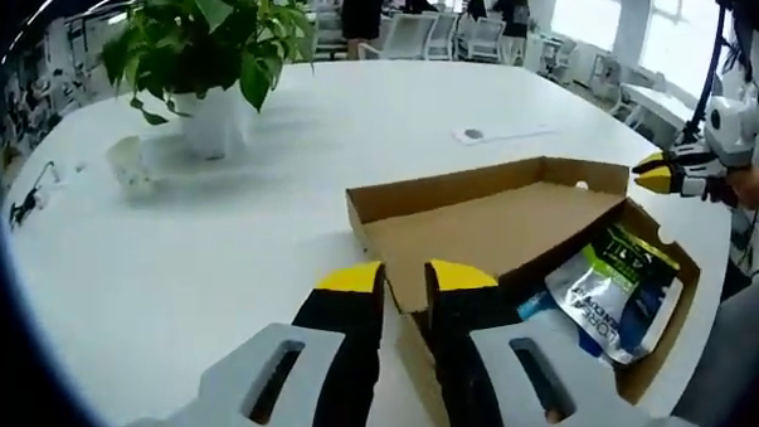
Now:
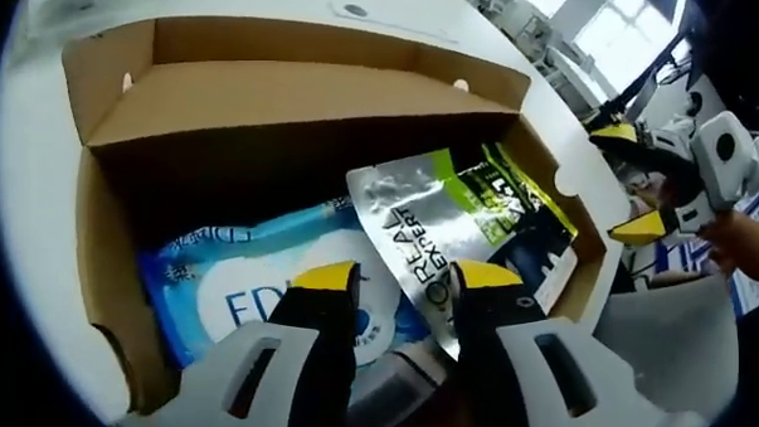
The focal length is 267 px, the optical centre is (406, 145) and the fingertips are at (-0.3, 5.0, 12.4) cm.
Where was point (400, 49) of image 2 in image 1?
[530, 169]
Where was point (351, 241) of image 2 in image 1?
[552, 315]
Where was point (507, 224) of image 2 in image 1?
[633, 277]
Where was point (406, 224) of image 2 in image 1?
[579, 296]
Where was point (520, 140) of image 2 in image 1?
[631, 216]
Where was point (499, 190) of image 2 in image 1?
[624, 257]
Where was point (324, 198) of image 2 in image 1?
[531, 295]
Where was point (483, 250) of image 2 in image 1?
[622, 298]
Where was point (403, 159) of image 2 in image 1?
[568, 260]
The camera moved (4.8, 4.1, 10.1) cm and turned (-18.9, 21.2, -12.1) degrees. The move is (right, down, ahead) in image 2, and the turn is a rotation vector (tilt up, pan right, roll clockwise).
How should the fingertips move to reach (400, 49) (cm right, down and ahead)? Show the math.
Match in image 1: (530, 169)
Lens distortion: too large to triangulate
Depth ≈ 30.0 cm
Right of the camera ≈ -0.7 cm
Down from the camera ≈ -11.2 cm
From the fingertips = (right, down, depth) - fingertips = (-0.7, -11.2, 30.0) - (-0.3, 5.0, 12.4) = (-0.4, -16.2, 17.6) cm
Between the fingers? no
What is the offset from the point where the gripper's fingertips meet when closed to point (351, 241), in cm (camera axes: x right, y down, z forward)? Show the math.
Match in image 1: (552, 315)
Lens distortion: too large to triangulate
Depth ≈ 13.5 cm
Right of the camera ≈ -3.0 cm
Down from the camera ≈ 5.2 cm
From the fingertips = (right, down, depth) - fingertips = (-3.0, 5.2, 13.5) - (-0.3, 5.0, 12.4) = (-2.7, 0.2, 1.1) cm
Between the fingers? maybe
